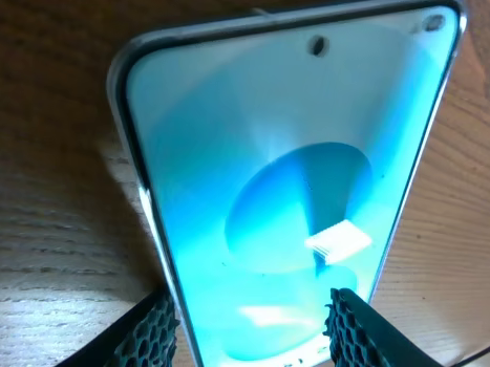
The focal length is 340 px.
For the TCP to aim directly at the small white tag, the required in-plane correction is twenty-nine millimetres to the right and thirteen millimetres up.
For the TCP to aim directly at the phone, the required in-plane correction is six millimetres to the right and fifty-eight millimetres up.
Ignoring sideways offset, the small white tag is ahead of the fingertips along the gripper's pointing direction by fourteen millimetres.
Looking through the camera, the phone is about sixty-six millimetres away.
